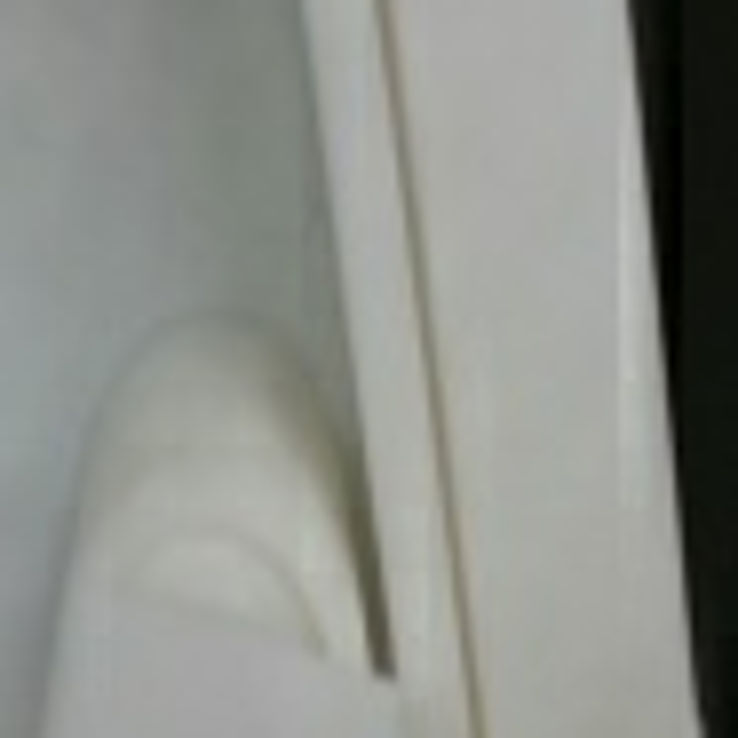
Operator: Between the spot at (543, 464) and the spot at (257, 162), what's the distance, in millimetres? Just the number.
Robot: 38
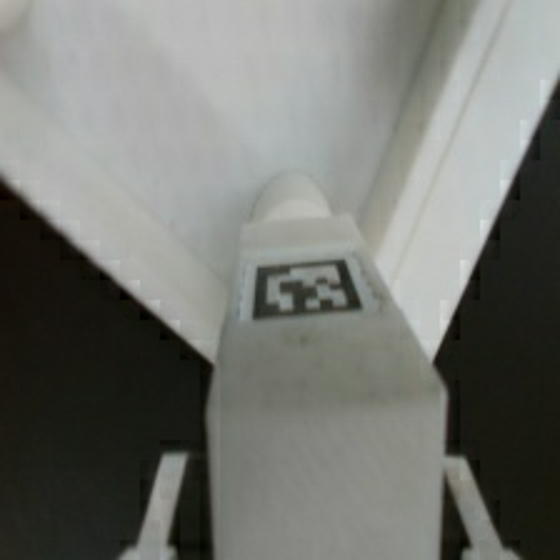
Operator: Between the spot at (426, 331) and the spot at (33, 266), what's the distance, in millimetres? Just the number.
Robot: 141
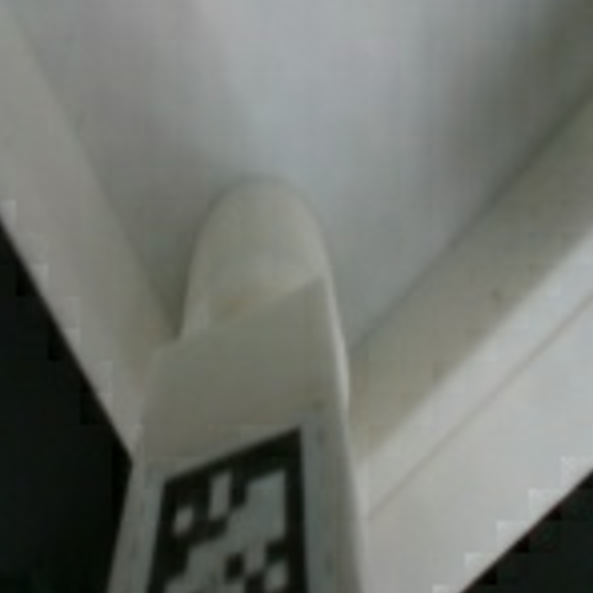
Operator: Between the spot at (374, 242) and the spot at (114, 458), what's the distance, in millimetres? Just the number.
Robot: 70
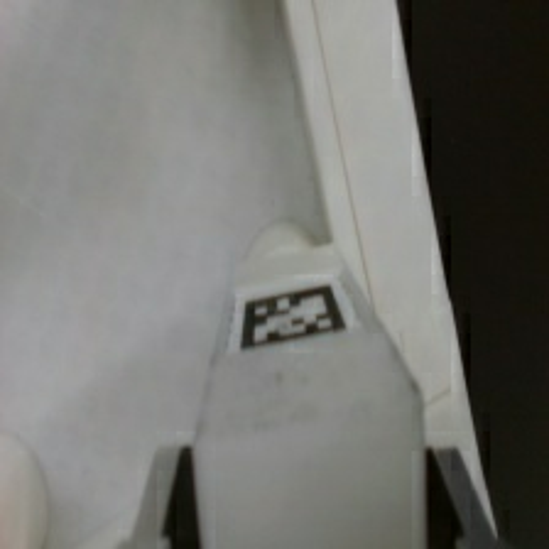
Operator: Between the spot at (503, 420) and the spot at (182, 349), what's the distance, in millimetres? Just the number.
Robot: 126
